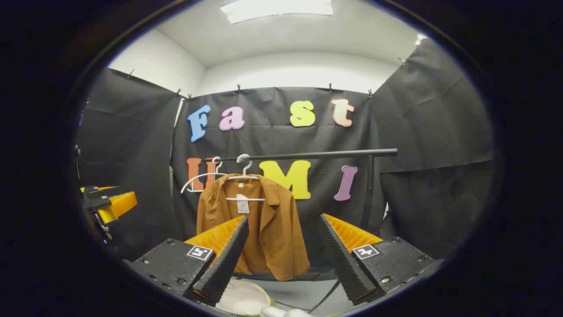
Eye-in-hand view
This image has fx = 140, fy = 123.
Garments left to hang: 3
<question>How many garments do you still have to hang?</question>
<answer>3 garments</answer>
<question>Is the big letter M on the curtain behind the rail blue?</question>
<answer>No, the letter M is yellow.</answer>
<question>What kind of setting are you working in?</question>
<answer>A booth enclosed by black curtains</answer>
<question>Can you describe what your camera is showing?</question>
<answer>A brown garment hangs from a dark rail in front of black curtains decorated with colourful letters, with gripper jaws in the foreground.</answer>
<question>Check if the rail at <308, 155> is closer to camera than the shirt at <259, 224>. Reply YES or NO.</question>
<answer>YES</answer>
